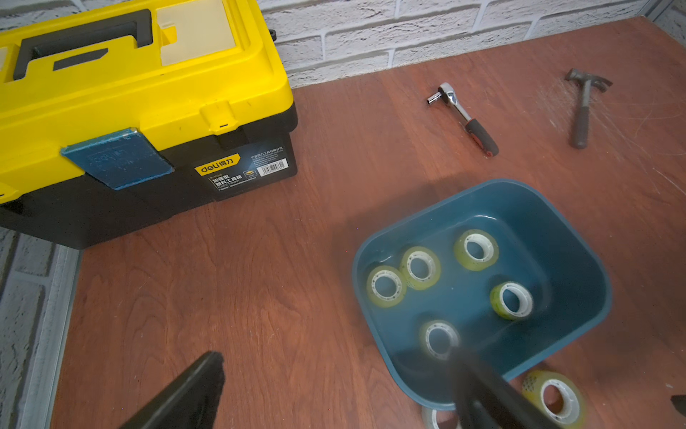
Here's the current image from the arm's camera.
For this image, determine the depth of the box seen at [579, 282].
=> 26.2 centimeters
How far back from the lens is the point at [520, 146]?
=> 39.4 centimeters
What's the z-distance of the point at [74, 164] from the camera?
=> 22.4 centimeters
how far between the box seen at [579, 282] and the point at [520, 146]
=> 22.5 centimeters
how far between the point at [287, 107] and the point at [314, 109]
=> 21.0 centimeters
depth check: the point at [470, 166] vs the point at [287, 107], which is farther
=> the point at [470, 166]
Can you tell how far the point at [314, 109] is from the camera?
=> 44.5 centimeters
